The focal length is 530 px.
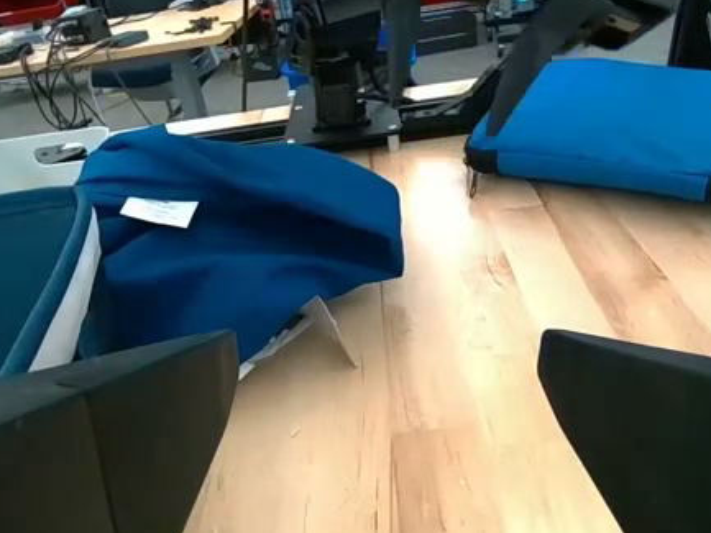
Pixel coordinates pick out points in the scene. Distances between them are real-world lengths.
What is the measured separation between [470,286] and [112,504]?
32.0 cm

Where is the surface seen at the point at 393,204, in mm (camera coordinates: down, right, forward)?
(-38, 23, 323)

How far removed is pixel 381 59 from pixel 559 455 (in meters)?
0.444

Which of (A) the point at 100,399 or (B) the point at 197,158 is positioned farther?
(B) the point at 197,158

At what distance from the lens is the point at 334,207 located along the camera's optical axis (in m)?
0.303

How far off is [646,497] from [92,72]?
227.9 centimetres

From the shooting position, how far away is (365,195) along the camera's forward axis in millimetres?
319

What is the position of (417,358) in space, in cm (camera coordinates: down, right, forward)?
(5.5, 3.7, 31.8)

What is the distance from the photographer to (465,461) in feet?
0.846

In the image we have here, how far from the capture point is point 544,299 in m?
0.345

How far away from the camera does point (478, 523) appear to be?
232mm

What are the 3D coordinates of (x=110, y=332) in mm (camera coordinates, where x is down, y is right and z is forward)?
(37, -136, 293)

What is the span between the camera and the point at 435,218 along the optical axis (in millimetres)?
443

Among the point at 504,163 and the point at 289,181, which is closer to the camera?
the point at 289,181

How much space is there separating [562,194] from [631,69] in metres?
0.122

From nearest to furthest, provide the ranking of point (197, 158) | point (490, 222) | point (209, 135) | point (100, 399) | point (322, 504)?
point (100, 399) → point (322, 504) → point (197, 158) → point (490, 222) → point (209, 135)

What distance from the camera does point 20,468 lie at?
0.169 feet

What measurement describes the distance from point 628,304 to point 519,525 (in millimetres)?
166

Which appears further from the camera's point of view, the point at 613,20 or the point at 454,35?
the point at 454,35

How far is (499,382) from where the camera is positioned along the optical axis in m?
0.294

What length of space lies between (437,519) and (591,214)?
0.280 m

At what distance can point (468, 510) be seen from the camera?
0.238 metres

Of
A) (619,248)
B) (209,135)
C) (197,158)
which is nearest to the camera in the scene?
(197,158)
